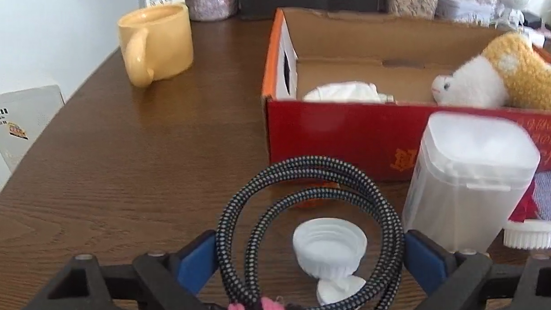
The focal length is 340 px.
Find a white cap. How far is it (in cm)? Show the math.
Position in the image: (329, 247)
Opposite edges: (294, 248), (365, 248)
Size in pixels = 365 - 294 = 71 px
Physical size ~ 3.9 cm
Distance from the camera = focal length * physical size / size in pixels = 340 * 3.9 / 71 = 18.7 cm
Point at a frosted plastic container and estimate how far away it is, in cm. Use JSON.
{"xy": [477, 166], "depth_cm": 15.0}
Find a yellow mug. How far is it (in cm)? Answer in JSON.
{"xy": [156, 42], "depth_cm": 35.1}
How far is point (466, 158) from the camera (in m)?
0.15
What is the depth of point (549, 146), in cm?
23.5
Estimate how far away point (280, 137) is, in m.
0.22
